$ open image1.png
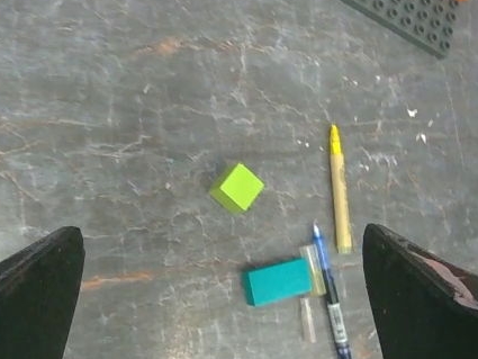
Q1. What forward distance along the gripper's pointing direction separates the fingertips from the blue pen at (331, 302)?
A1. about 8.2 centimeters

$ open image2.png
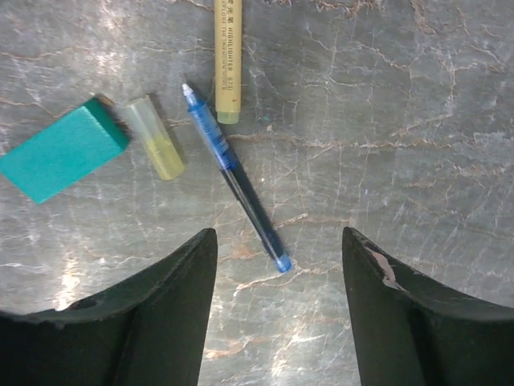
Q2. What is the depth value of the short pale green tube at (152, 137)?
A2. about 15.7 centimeters

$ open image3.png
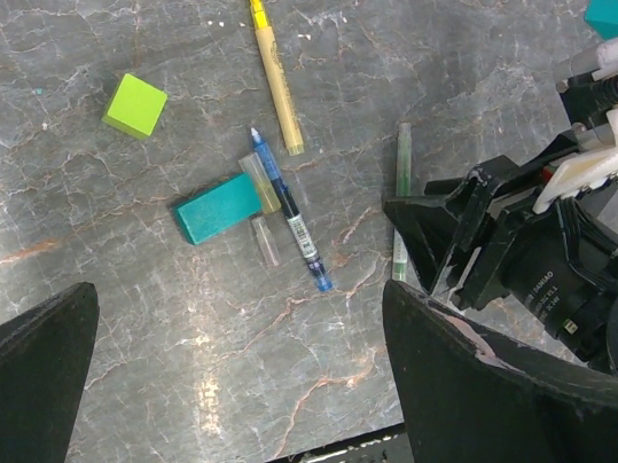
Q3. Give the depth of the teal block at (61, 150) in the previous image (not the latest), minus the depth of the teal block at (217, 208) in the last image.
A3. -14.8 centimeters

